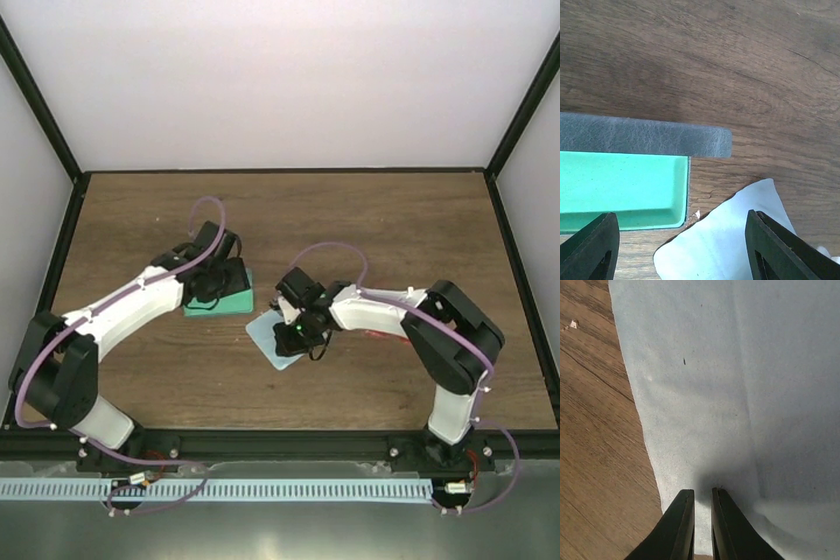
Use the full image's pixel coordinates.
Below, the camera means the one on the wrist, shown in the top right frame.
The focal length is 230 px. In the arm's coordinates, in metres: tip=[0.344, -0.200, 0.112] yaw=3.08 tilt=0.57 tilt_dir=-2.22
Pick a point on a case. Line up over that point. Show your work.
Case: at (609, 186)
Spot straight below the gripper: (642, 186)
Error right in the picture ≈ -0.026 m
Error up in the picture ≈ 0.001 m
Picture right, in the arm's axes = (cos(yaw), sin(yaw)) = (cos(3.08), sin(3.08)) = (-0.998, 0.062)
Picture up, in the arm's axes = (-sin(yaw), cos(yaw)) = (-0.062, -0.998)
Move = error right × picture right + error up × picture up = -0.026 × (-0.998, 0.062) + 0.001 × (-0.062, -0.998) = (0.026, -0.003) m
Target = tip + move = (0.344, -0.200) + (0.026, -0.003) = (0.370, -0.203) m
Length of the move = √(0.026² + (-0.003)²) = 0.026 m
Lined up already (within 0.02 m)? 0.026 ≥ 0.02, so no
